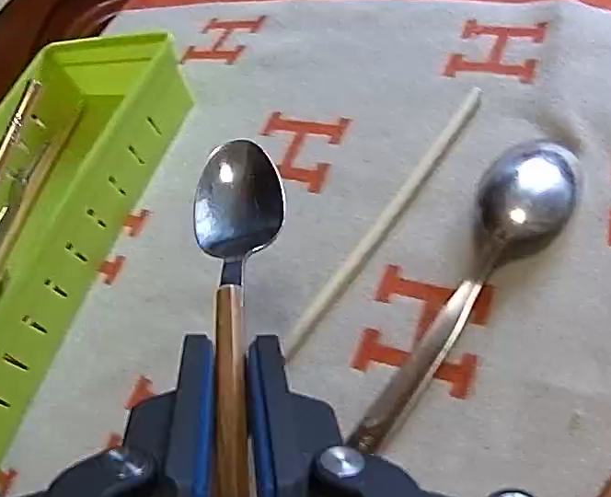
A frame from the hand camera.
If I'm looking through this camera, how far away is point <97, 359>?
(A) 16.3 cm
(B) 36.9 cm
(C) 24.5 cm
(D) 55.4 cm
(C)

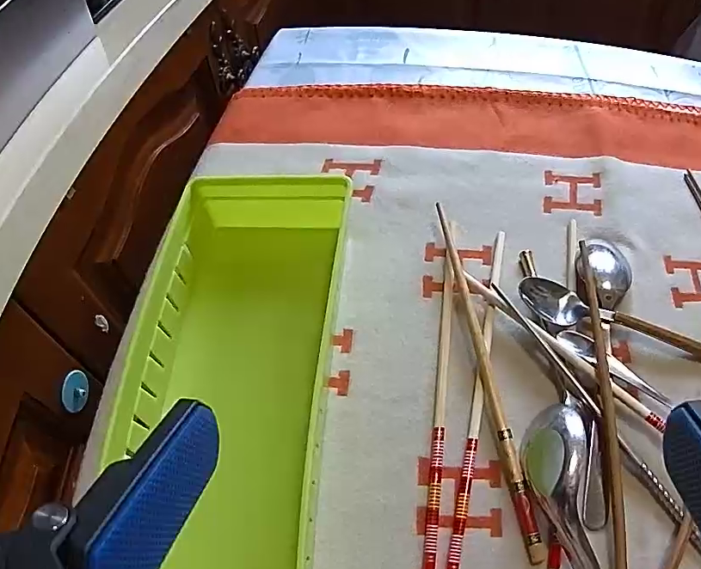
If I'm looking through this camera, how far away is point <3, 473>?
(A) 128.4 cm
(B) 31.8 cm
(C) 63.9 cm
(B)

